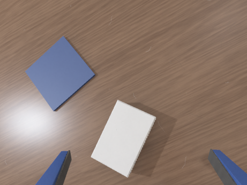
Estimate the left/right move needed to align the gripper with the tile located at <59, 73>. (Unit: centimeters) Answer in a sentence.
The left-right offset of the tile located at <59, 73> with respect to the end effector is 8.0 cm left.
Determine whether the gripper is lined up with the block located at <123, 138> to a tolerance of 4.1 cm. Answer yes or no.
yes
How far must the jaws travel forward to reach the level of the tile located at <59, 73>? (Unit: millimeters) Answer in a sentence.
Depth-wise, along the approach, the tile located at <59, 73> lies in front of the fingers by 122 mm.
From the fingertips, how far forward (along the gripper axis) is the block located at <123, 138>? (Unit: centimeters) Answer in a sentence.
The axial distance from the jaws to the block located at <123, 138> is 5.6 cm.
